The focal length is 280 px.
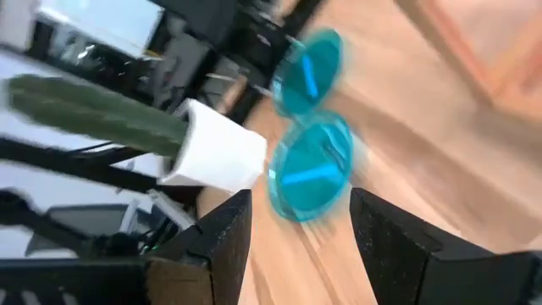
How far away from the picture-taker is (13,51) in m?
2.809

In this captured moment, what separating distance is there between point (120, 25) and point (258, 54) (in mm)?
2910

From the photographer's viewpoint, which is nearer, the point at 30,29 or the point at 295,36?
the point at 295,36

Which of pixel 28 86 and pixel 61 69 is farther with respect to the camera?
pixel 61 69

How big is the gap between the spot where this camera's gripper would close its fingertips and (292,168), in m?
0.307

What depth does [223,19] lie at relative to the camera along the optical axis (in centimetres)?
46.7

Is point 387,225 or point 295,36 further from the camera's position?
point 295,36

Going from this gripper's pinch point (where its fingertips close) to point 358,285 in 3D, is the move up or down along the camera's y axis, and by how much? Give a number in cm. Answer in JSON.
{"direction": "down", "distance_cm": 11.4}

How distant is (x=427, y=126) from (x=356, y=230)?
221 mm

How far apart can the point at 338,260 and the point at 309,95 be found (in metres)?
0.255

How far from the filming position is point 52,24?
2767mm

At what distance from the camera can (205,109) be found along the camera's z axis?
1.440 feet

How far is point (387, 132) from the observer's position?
30.7cm

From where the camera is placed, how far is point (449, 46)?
17.3 cm

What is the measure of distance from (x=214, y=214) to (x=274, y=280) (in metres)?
0.328

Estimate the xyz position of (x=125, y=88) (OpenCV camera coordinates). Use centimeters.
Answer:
(-185.9, -79.9, 337.2)

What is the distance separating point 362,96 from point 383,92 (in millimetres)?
31

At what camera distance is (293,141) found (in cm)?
43.5

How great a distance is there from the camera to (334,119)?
0.379 meters

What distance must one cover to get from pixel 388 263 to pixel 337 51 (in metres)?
0.400

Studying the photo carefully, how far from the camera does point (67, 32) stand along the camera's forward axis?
9.318 feet

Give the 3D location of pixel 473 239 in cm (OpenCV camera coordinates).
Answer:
(15.5, 6.8, 21.4)

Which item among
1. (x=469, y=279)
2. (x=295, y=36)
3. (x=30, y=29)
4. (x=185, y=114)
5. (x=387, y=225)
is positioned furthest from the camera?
(x=30, y=29)

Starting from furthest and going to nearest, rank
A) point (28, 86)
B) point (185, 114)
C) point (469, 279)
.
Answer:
point (185, 114)
point (28, 86)
point (469, 279)

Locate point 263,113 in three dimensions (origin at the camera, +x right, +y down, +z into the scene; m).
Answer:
(-0.024, -0.079, 0.544)

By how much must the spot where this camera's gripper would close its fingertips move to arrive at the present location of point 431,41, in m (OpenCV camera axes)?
(0.094, -0.093, 0.073)

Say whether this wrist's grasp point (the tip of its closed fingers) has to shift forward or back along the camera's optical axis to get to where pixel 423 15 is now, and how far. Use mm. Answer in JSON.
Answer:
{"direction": "forward", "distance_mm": 45}
